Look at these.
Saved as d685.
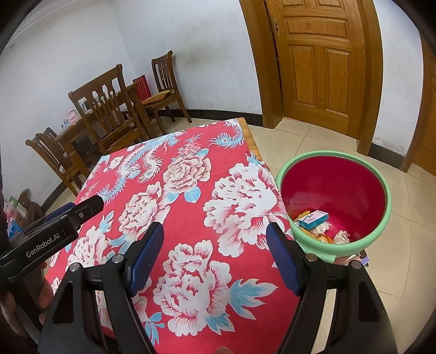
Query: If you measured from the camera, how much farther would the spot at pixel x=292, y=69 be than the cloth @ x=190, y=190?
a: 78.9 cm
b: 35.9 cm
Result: a
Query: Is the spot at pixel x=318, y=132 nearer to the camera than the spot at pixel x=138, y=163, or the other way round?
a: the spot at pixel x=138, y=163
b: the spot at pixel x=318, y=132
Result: a
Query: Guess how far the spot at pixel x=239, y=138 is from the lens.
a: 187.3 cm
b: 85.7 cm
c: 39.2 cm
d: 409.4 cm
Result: c
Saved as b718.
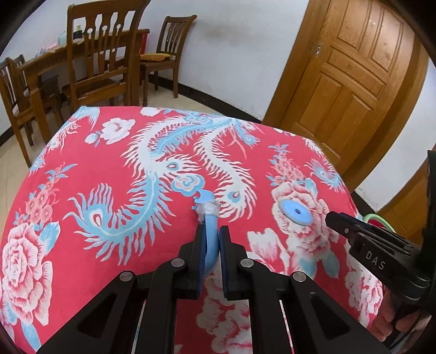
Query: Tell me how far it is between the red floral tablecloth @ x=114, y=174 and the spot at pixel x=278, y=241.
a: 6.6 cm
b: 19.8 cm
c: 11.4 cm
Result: b
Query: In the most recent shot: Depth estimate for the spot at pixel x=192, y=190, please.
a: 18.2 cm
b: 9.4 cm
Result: a
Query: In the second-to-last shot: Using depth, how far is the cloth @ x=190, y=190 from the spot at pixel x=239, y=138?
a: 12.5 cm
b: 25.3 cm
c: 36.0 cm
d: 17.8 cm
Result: d
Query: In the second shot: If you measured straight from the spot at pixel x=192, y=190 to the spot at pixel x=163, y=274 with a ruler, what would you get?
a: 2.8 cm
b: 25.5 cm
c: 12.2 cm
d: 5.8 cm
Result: c
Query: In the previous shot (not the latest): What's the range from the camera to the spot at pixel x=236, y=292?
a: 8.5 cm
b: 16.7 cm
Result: b
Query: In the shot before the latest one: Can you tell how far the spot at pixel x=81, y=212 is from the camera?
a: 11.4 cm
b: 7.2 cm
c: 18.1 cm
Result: a
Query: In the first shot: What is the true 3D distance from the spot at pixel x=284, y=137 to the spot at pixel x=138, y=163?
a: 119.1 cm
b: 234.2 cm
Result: a
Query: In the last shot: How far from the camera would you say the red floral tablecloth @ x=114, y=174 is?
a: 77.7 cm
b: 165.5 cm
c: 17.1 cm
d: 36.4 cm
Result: c
